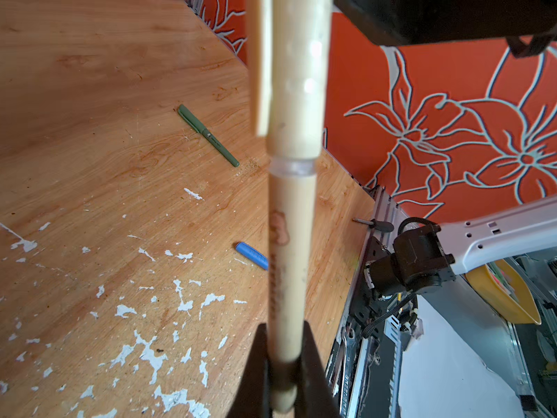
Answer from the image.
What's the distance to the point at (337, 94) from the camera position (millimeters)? 617 millimeters
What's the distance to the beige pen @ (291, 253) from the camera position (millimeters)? 58 millimeters
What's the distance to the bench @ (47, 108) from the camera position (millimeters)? 292 millimeters
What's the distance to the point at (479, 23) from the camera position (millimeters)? 85 millimeters
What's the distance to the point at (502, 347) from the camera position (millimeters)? 616 millimeters
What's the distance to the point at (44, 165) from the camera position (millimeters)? 262 millimeters
